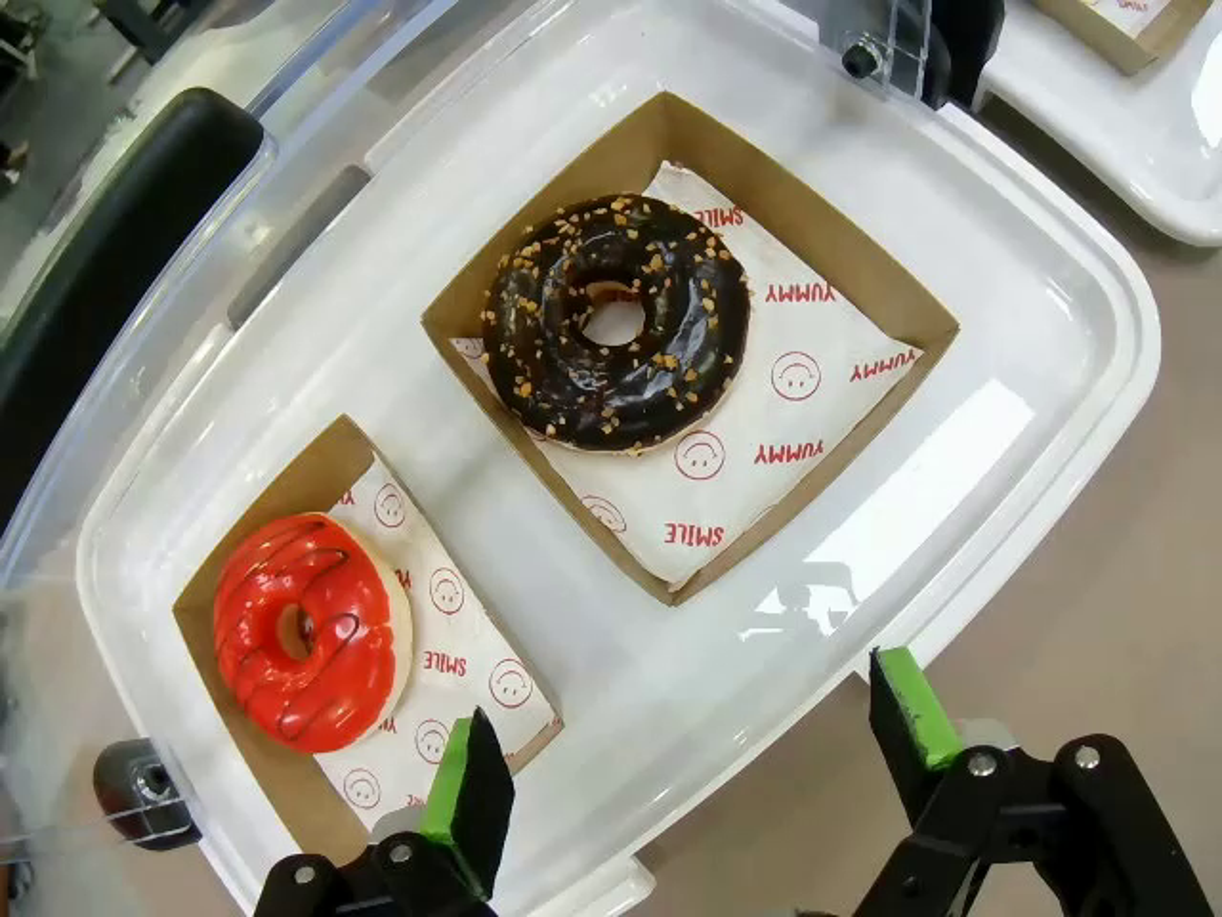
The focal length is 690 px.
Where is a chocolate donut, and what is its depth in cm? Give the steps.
Location: (592, 396)
Edges: (484, 322), (747, 322)
Size in the image = 747 - 484 = 263 px
Actual size ≈ 9.0 cm
Depth = focal length × actual size / size in the image = 690 × 9.0 / 263 = 23.6 cm
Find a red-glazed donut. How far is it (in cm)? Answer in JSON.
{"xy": [302, 577], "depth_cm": 22.9}
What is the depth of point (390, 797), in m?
0.23
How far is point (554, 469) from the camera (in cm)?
24.4
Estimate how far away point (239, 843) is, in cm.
21.5
